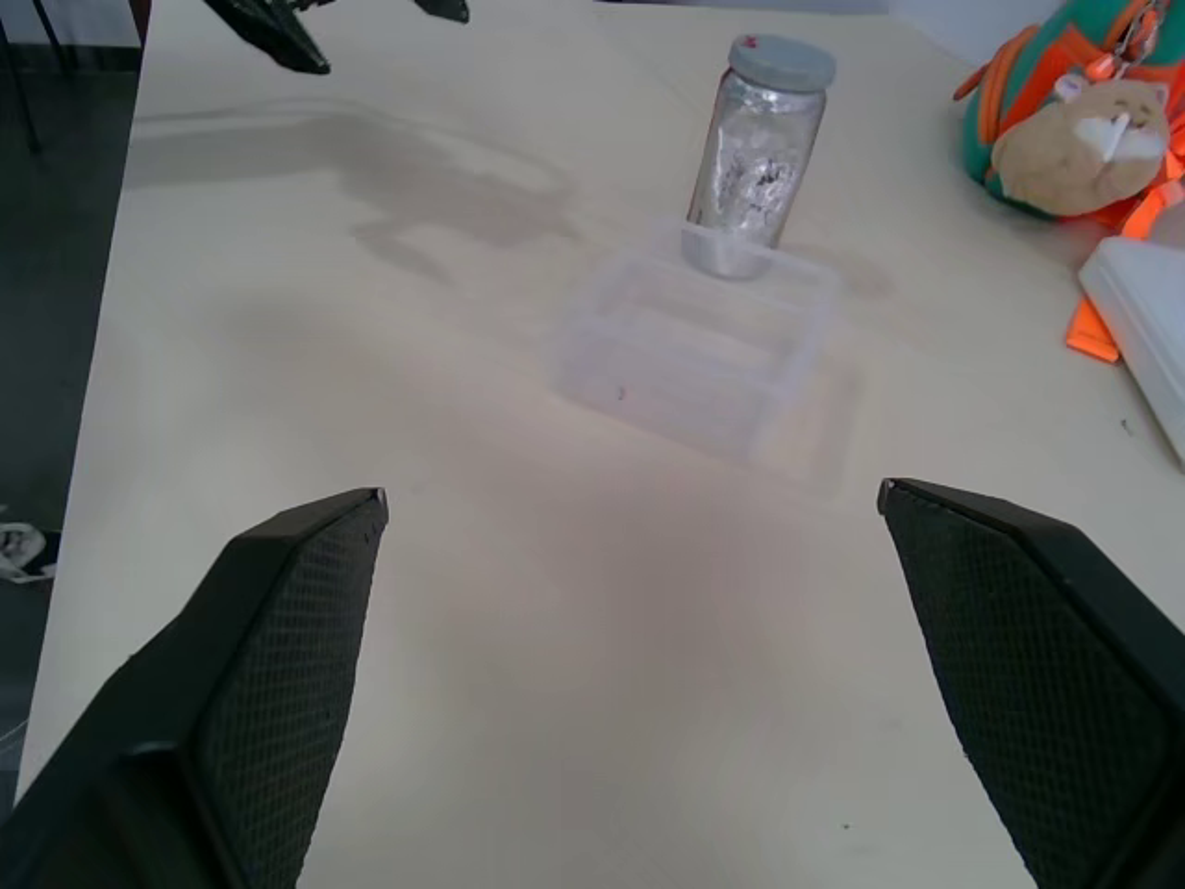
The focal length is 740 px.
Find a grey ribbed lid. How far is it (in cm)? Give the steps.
Pixel: (780, 63)
Edges: (732, 51), (833, 76)
Apparent span = √((833 − 732)² + (76 − 51)²) = 104 px
Physical span ≈ 4.9 cm
Depth = focal length × physical span / apparent span = 740 × 4.9 / 104 = 34.9 cm
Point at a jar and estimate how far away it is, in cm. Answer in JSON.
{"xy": [771, 100], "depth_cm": 35.0}
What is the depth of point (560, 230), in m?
0.411
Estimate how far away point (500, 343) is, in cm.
33.5
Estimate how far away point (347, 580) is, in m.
0.086
